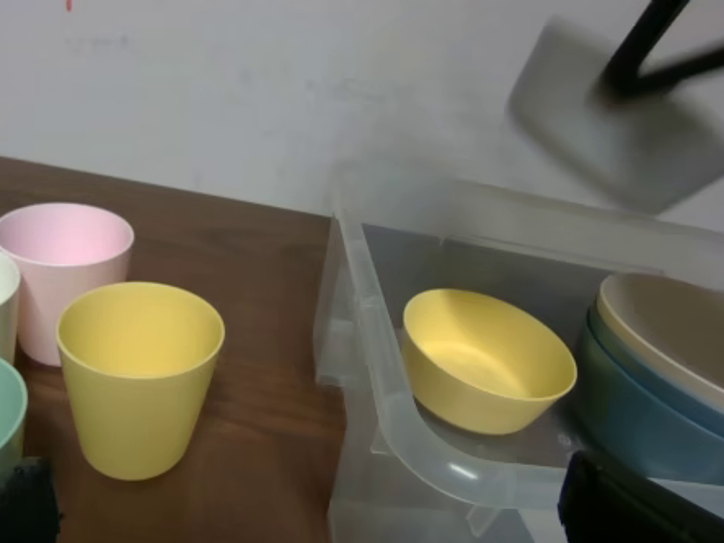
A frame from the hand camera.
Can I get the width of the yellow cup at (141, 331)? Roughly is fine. Roughly 0.07 m.
